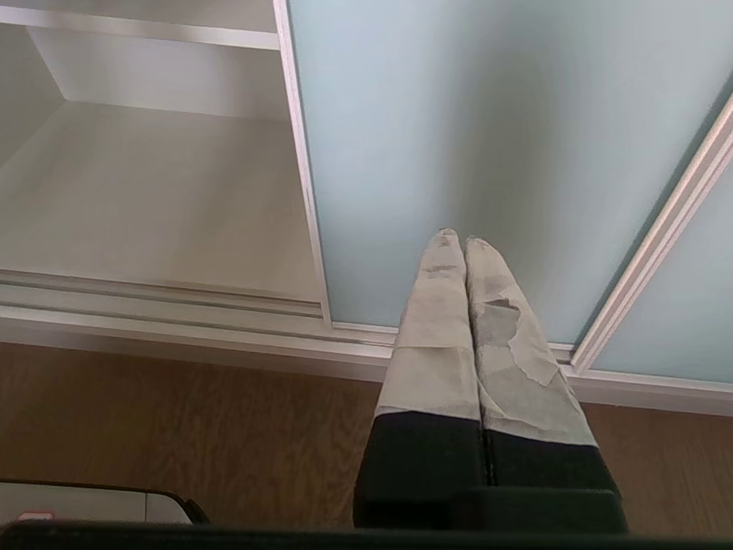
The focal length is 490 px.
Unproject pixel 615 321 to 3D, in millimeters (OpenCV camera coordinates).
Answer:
(314, 59, 591)

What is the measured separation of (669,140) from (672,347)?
13.43 inches

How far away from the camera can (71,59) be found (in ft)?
3.57

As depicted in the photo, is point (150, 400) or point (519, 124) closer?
point (519, 124)

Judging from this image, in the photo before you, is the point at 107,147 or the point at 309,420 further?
the point at 107,147

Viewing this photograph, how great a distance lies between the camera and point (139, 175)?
1.01 meters

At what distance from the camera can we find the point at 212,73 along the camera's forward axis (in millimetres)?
1063

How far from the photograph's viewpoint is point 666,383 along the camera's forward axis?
70.1cm

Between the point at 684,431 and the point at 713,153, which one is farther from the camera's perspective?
the point at 684,431

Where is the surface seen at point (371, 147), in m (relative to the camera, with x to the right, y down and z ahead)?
(0.006, -0.129, 0.497)

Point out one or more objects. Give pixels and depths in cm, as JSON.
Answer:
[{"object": "aqua door", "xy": [519, 137], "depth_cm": 45.3}, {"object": "wood-grain floor", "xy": [153, 428], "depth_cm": 76.7}]

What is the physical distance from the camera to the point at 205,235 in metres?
0.91

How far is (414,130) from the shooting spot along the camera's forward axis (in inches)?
18.53

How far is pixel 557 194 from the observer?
0.50 meters

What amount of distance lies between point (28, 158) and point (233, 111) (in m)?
0.41

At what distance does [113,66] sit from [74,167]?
240mm

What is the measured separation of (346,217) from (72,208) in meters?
0.64

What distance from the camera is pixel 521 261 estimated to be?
59.0 centimetres
